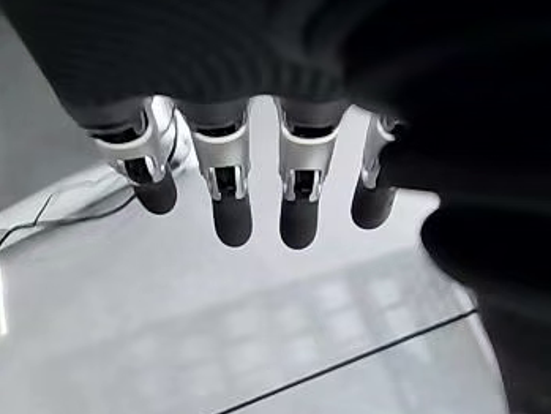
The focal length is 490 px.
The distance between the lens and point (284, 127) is 14 cm.
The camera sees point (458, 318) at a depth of 59 cm.
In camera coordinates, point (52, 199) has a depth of 76 cm.
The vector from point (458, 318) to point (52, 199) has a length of 61 cm.
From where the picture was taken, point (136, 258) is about 74 cm away.
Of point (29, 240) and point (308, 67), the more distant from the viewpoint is point (29, 240).
